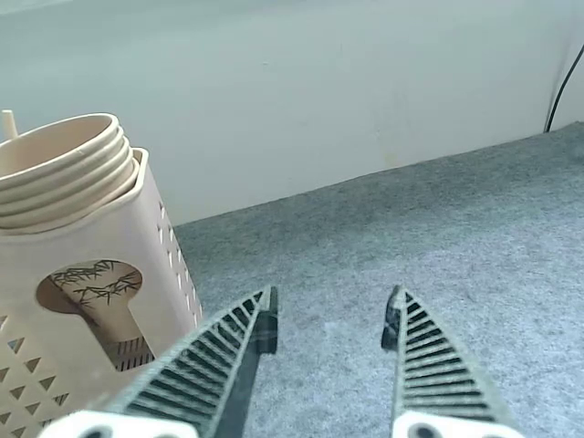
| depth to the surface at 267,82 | 43.5 centimetres. |
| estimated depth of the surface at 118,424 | 7.1 centimetres. |
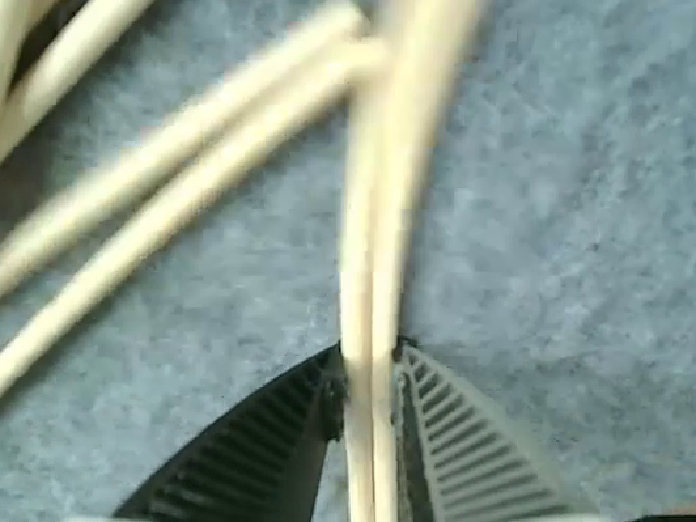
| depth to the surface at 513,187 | 10.3 centimetres. |
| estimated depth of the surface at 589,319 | 11.5 centimetres. |
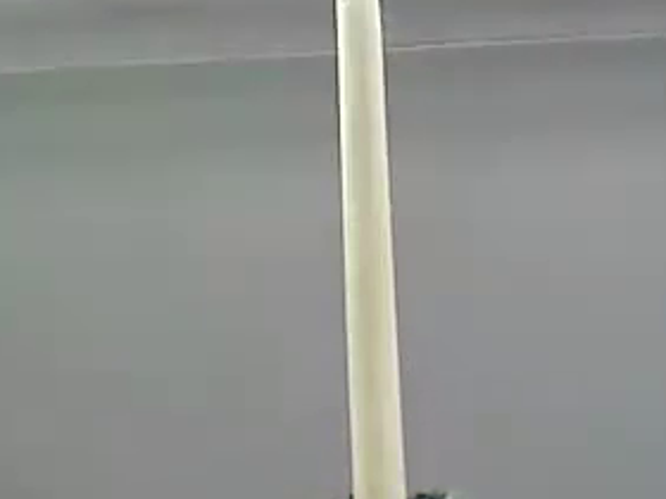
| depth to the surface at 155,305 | 37.9 centimetres. |
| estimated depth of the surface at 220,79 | 35.1 centimetres. |
